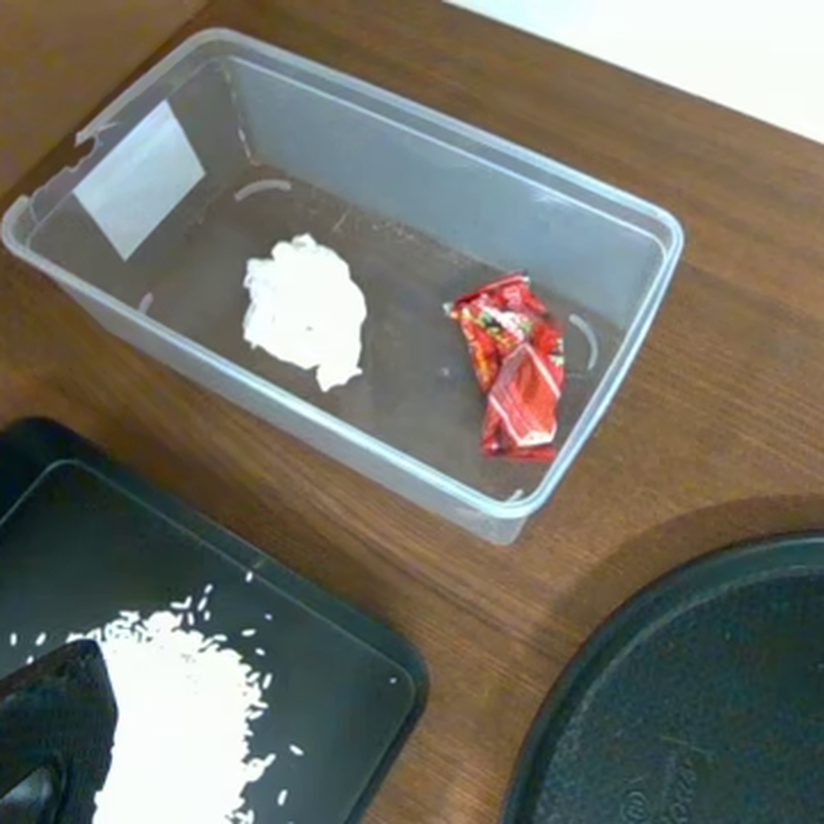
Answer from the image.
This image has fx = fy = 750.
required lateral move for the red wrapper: Right.
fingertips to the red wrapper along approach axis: 333 mm.
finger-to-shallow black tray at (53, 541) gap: 386 mm.
